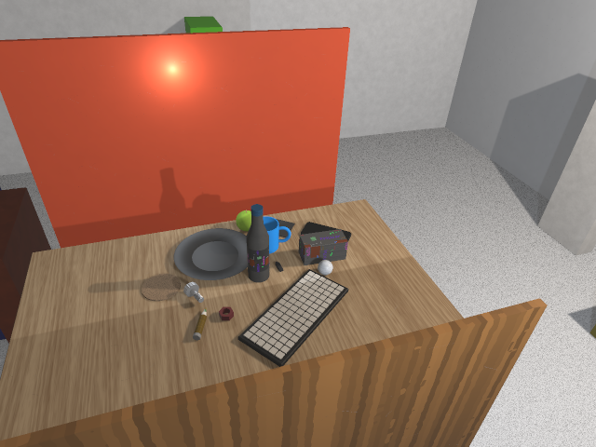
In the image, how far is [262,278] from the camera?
1168 mm

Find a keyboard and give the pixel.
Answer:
[293,317]

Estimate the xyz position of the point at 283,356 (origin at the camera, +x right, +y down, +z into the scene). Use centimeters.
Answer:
(-3.3, 30.2, 96.4)

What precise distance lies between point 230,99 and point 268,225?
48.9 cm

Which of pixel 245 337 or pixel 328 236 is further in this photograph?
pixel 328 236

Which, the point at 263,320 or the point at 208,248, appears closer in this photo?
the point at 263,320

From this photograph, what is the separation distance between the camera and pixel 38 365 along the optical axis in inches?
37.04

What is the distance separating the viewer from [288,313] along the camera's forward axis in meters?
1.065

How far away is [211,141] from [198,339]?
783 millimetres

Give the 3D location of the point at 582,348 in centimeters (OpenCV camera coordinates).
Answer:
(146.5, 64.5, 218.5)

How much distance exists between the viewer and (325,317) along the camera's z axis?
3.531 ft

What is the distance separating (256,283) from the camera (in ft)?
3.840

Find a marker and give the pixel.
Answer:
(200, 325)

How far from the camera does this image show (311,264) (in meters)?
1.239

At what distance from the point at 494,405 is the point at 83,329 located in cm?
175.7

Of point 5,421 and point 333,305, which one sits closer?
point 5,421

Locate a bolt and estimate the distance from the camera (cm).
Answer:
[193,291], 110.1 cm

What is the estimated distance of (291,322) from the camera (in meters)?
1.042

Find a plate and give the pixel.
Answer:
[212,254]

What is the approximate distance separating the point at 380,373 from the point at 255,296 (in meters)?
0.439

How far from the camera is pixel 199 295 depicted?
1091 mm
